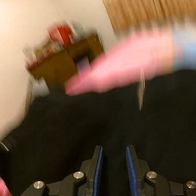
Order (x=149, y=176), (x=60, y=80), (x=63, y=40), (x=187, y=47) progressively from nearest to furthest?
(x=149, y=176) → (x=187, y=47) → (x=60, y=80) → (x=63, y=40)

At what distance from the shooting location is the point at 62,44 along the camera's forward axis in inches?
75.56

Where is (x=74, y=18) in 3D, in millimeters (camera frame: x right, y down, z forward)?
(-477, -1507, 2136)

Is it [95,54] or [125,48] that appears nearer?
[125,48]

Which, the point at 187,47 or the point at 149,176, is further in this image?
the point at 187,47

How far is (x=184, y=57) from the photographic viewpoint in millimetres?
380

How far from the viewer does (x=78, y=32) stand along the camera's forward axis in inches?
83.29

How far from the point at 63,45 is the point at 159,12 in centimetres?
135.4

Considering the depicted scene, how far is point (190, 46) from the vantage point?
1.498ft

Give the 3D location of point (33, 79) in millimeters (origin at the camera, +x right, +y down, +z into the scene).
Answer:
(-952, -296, 1794)

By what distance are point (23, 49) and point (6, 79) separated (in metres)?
0.461

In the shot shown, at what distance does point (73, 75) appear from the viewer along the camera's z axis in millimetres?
1687

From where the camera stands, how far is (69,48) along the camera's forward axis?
5.404ft

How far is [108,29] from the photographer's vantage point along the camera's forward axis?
6.566ft

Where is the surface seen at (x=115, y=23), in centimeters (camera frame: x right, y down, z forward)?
(23.9, -117.5, 182.3)

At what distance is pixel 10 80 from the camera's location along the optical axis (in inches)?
58.80

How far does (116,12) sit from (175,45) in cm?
159.0

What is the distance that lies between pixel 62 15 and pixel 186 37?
2.380m

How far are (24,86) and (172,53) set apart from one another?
1.807 meters

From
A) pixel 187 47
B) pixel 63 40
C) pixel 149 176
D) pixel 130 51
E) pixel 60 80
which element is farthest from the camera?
pixel 63 40

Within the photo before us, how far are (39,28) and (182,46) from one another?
2.124m

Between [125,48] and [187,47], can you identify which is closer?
[187,47]

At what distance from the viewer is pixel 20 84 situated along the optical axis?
1612 millimetres
